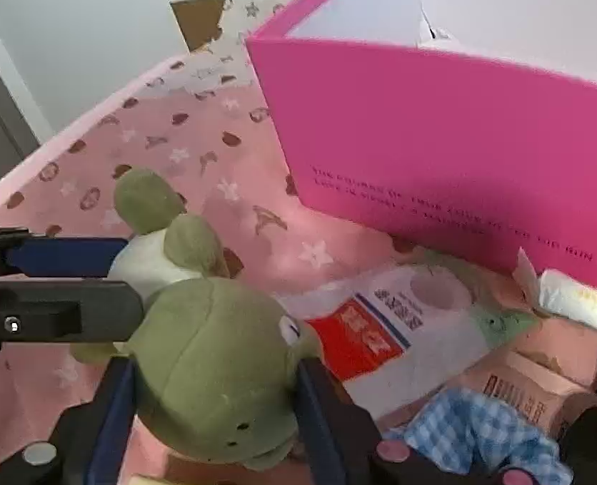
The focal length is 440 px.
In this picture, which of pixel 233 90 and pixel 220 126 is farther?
pixel 233 90

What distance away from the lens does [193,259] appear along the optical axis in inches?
5.85

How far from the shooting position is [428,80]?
0.481 feet

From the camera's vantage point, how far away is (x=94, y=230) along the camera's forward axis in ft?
0.894

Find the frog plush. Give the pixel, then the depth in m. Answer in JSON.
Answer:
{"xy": [216, 374], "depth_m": 0.100}

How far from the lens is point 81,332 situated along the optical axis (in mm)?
114

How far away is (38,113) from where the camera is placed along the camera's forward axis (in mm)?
1188

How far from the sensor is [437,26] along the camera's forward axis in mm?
352

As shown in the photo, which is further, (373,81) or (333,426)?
(373,81)

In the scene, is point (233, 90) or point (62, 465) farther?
point (233, 90)

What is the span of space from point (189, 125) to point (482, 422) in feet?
1.037

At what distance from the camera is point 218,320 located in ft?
0.354

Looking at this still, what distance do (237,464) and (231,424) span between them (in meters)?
0.065

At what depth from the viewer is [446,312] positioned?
0.528 ft

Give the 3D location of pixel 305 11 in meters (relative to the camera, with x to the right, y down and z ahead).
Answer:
(0.009, -0.125, 0.216)

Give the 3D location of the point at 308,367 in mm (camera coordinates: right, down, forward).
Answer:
(3, 32, 109)

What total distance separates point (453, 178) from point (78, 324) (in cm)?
15.0

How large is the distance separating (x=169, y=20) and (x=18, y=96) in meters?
0.857
